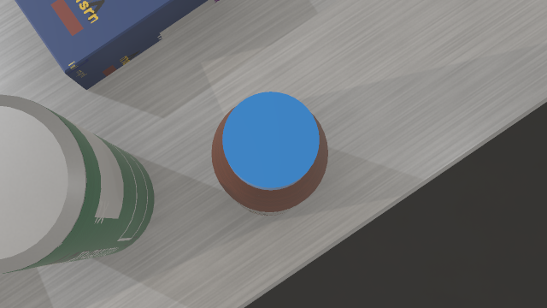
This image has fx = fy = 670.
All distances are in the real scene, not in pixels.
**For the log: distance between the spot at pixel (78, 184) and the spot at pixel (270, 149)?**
58 millimetres

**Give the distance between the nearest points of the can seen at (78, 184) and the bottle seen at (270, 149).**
35 millimetres

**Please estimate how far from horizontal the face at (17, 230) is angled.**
0 degrees

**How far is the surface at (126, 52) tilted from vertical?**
0 degrees

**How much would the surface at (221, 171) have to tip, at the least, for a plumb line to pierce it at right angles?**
71 degrees

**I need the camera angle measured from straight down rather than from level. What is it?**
6 degrees

